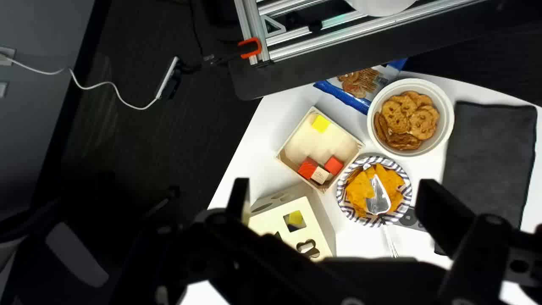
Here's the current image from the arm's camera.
[request] How far into the scene is the chip plate seen at <406, 188>, counting from the camera? Roughly is fine.
[reply] 637 millimeters
[request] Can you tell whether the chip plate seen at <406, 188> is broader than 320 millimeters? (yes/no)
[reply] no
[request] How distant is the chip plate seen at <406, 188> from the cracker bowl seen at <446, 118>? Roughly is fine.
[reply] 156 millimeters
